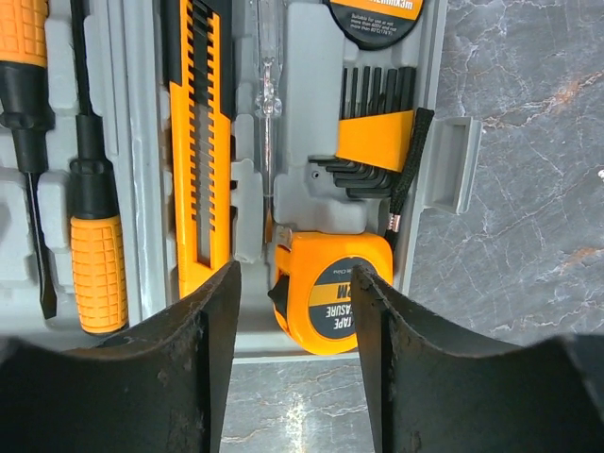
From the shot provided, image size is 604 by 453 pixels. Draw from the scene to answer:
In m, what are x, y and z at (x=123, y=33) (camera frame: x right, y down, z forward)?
(-0.066, -0.072, 0.136)

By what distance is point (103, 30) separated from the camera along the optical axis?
0.438 ft

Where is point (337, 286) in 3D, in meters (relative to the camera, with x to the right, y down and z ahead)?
(0.016, 0.026, 0.165)

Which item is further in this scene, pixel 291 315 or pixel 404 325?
pixel 291 315

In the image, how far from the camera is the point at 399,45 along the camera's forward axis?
16.1 cm

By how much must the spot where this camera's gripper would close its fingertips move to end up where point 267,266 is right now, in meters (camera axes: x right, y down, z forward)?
(-0.014, 0.001, 0.030)

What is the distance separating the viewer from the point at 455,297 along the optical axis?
0.727 ft

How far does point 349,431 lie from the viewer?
23.5 cm

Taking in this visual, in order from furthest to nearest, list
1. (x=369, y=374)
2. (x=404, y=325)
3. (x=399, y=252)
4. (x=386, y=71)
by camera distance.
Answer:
1. (x=399, y=252)
2. (x=386, y=71)
3. (x=369, y=374)
4. (x=404, y=325)

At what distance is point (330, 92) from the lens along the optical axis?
158 millimetres

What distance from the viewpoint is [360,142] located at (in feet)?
0.548

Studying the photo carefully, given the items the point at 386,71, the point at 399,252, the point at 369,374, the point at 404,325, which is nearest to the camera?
the point at 404,325

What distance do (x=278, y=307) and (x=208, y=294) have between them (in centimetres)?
6.4

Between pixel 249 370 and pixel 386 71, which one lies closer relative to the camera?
pixel 386 71

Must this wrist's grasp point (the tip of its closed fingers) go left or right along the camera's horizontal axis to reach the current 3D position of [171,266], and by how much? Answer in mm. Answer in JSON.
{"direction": "left", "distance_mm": 55}

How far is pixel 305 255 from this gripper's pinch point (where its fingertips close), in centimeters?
1.4

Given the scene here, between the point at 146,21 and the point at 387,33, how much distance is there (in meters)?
0.096

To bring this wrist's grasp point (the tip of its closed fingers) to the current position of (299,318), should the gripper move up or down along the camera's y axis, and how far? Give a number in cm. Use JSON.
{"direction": "down", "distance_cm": 2.2}

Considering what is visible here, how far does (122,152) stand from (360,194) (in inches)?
4.10

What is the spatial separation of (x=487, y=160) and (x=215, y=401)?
7.17 inches

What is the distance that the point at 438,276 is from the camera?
0.216 metres

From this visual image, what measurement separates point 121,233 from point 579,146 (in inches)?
9.76

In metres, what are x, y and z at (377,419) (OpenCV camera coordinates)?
(0.021, 0.053, 0.102)

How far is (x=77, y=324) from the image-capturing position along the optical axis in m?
0.174

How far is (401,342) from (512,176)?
17.1 cm

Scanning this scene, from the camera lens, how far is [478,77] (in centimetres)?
18.9

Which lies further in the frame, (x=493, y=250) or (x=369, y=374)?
(x=493, y=250)
